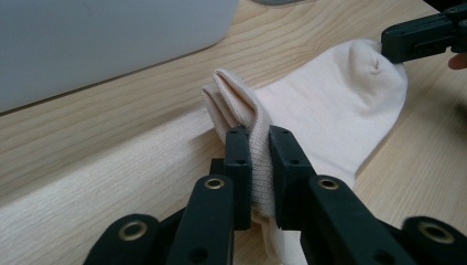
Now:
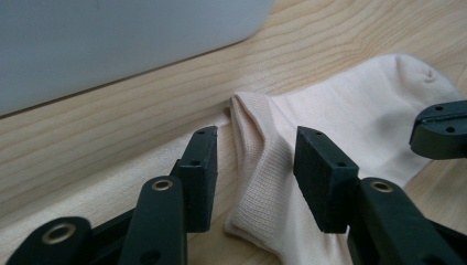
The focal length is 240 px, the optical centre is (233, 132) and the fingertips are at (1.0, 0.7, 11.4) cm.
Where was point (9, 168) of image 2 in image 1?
[13, 154]
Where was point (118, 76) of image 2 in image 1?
[105, 77]
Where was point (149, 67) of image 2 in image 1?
[131, 69]
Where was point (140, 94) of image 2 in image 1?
[125, 91]
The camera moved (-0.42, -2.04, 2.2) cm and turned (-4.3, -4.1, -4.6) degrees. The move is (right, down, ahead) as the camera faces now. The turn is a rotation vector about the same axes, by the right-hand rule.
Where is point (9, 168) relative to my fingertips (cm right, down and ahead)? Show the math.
Same point in image 1: (13, 154)
Lens distortion: small
Without the rotation = (13, 154) rotated by (4.3, 4.1, 4.6) degrees = (43, 119)
Shift in y = 119 - 168 = -49 px
Pixels from centre = 119 - 132 = -13 px
Depth = (focal length * move down - pixels from centre * move ahead) / shift = (240 * (-2.04) - (-13) * 2.2) / (-49) = (-489.6 - (-28.6)) / (-49) = -461 / (-49) = 9.4 cm
Right of the camera = (x - centre x) * depth / focal length = (9 - 233) * 9.4 / 240 = -8.8 cm
Down from the camera = (y - centre y) * depth / focal length = (168 - 132) * 9.4 / 240 = 1.4 cm
Offset = (right, down, depth) - fingertips = (-8.8, 1.4, 9.4) - (1.0, 0.7, 11.4) = (-9.8, 0.7, -2.0) cm
Between the fingers? no
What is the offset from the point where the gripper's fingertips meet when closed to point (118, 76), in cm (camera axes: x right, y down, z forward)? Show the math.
Same point in image 1: (105, 77)
Lens distortion: small
Without the rotation = (105, 77) rotated by (4.3, 4.1, 4.6) degrees = (129, 51)
Shift in y = 51 - 76 = -25 px
Pixels from centre = 51 - 132 = -81 px
Depth = (focal length * move down - pixels from centre * move ahead) / shift = (240 * (-2.04) - (-81) * 2.2) / (-25) = (-489.6 - (-178.2)) / (-25) = -311.4 / (-25) = 12.5 cm
Right of the camera = (x - centre x) * depth / focal length = (118 - 233) * 12.5 / 240 = -6.0 cm
Down from the camera = (y - centre y) * depth / focal length = (76 - 132) * 12.5 / 240 = -2.9 cm
Offset = (right, down, depth) - fingertips = (-6.0, -2.9, 12.5) - (1.0, 0.7, 11.4) = (-7.0, -3.6, 1.1) cm
Between the fingers? no
